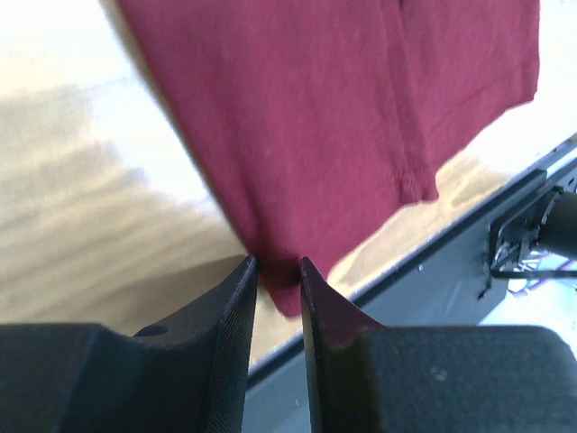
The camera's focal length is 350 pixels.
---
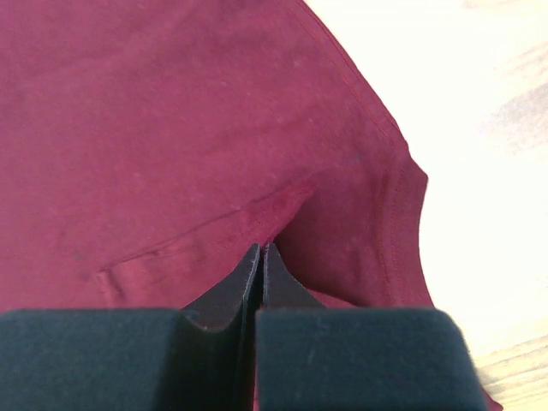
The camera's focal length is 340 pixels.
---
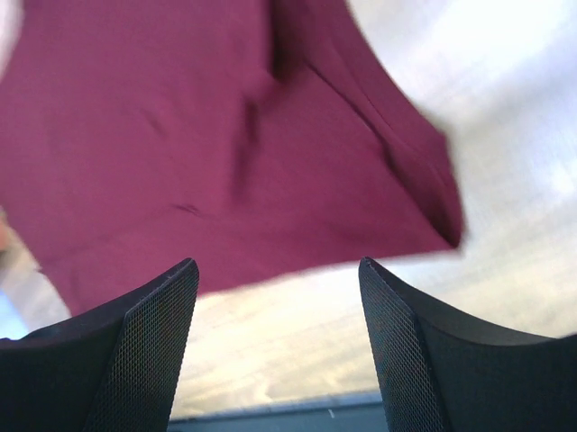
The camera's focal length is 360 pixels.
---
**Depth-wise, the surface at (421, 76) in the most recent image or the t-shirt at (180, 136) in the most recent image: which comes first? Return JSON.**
{"result": "surface at (421, 76) in the most recent image"}

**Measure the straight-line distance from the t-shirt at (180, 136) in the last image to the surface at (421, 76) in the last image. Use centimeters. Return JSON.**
{"result_cm": 21.2}

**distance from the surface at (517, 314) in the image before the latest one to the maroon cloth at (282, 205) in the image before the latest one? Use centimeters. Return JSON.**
{"result_cm": 16.1}

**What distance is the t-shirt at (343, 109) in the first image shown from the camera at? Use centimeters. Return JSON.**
{"result_cm": 15.6}

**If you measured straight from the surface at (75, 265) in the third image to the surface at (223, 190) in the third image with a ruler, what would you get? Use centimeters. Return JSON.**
{"result_cm": 34.3}

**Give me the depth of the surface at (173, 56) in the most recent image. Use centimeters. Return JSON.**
{"result_cm": 29.7}

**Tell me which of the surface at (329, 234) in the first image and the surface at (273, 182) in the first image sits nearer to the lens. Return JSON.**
{"result": "surface at (273, 182) in the first image"}

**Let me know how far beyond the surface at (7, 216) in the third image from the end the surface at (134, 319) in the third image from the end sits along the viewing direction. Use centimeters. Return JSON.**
{"result_cm": 3.3}

